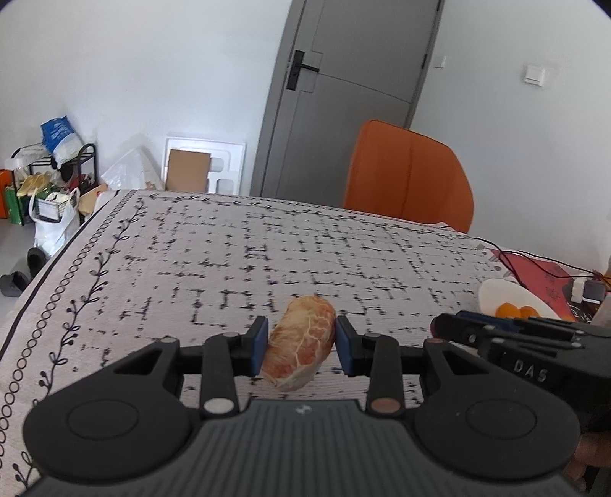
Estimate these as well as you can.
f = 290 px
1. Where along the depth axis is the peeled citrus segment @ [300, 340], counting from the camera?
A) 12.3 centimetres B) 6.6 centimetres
A
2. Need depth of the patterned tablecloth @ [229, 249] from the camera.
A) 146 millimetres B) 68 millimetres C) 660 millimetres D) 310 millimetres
D
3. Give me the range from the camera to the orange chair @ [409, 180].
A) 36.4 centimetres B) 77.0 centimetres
B
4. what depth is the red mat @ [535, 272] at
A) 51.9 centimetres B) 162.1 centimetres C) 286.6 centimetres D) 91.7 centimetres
A
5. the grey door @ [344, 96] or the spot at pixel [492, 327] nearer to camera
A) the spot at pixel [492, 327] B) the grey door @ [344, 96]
A
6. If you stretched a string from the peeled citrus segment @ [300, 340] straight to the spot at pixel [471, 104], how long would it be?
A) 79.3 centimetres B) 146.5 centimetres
B
